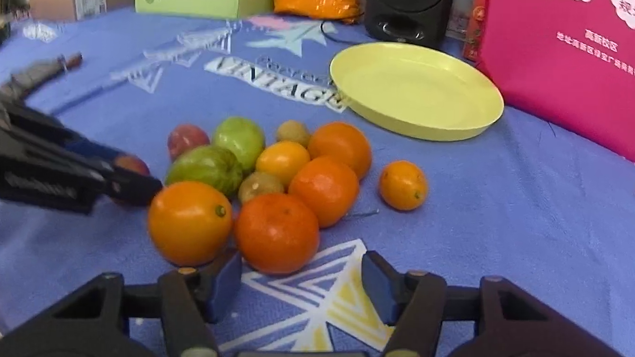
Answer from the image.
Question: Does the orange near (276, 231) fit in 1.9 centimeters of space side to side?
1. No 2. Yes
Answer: 1

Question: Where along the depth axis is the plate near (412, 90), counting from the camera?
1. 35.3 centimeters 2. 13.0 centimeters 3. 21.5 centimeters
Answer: 1

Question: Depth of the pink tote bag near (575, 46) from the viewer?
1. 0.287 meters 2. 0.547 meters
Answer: 1

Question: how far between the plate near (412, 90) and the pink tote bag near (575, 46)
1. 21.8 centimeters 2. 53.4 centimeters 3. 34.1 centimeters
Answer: 1

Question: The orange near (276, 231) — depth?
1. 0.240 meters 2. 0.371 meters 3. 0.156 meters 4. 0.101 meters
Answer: 3

